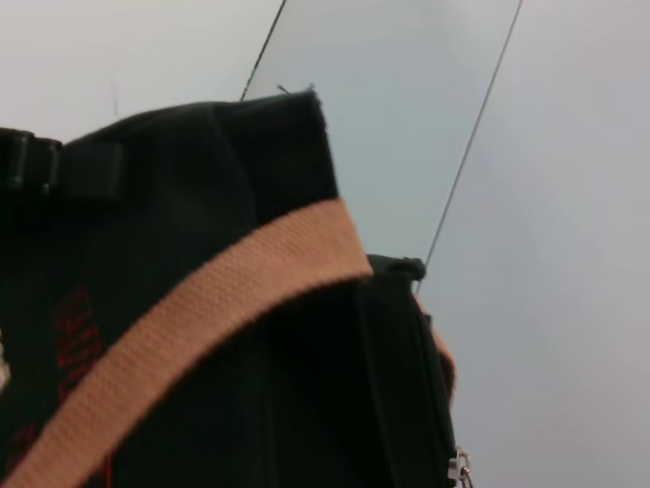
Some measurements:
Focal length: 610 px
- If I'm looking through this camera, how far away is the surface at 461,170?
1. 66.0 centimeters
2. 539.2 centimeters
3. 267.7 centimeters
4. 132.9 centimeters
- 1. 66.0 centimeters
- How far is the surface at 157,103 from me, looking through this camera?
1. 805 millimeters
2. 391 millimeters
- 1. 805 millimeters
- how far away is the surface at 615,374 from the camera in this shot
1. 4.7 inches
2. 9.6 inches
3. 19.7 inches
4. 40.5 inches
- 3. 19.7 inches
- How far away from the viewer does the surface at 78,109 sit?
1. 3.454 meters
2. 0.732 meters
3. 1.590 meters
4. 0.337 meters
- 2. 0.732 meters
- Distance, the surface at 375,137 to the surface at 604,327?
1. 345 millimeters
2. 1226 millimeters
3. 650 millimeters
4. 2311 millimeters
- 1. 345 millimeters
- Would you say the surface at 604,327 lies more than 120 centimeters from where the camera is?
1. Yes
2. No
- 2. No
